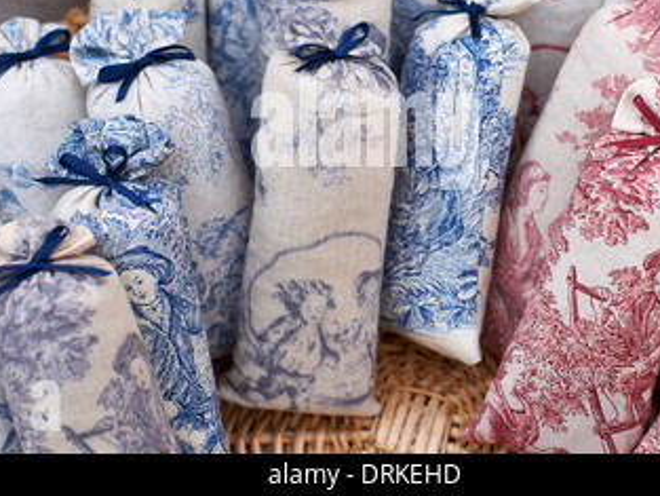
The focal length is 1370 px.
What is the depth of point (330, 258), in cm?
60.3
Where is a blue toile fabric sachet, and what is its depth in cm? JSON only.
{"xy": [195, 136], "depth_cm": 59.9}
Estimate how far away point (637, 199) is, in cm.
56.7
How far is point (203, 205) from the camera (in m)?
0.62
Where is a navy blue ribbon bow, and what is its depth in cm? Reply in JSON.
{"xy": [32, 266], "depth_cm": 52.2}
